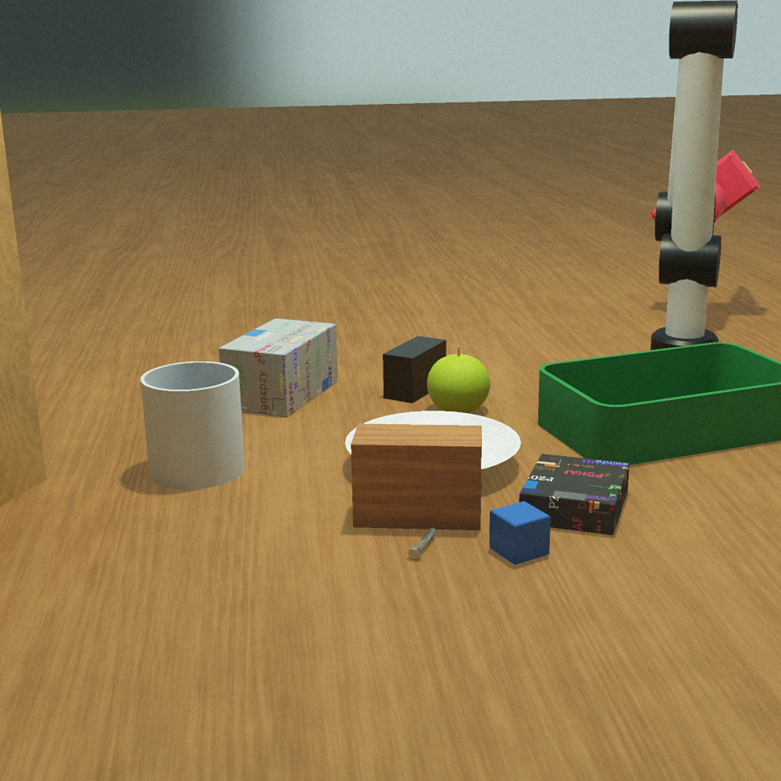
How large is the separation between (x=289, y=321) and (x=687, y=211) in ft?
1.456

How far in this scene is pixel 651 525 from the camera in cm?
85.4

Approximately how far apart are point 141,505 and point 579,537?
0.356 m

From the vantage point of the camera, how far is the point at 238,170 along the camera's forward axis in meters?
2.973

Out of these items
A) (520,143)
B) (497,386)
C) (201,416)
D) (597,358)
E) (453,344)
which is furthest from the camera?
(520,143)

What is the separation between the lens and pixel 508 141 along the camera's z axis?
357.1cm

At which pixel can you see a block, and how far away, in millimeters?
(411, 368), 1124 millimeters

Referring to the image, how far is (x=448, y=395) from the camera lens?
1074 millimetres

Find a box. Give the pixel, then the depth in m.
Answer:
(578, 492), 0.851 m

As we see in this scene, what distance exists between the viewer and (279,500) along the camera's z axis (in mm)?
910

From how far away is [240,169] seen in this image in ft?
9.857

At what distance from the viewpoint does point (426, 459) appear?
32.86 inches

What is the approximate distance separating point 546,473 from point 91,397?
0.531 m

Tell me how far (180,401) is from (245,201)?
1615 millimetres

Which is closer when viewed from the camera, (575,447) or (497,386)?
(575,447)

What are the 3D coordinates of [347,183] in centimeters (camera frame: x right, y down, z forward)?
(-10.5, -51.1, 270.7)

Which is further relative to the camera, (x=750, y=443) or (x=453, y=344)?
(x=453, y=344)

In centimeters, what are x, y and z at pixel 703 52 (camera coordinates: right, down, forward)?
(31.2, -33.7, 109.4)

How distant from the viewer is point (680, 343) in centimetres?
121.2
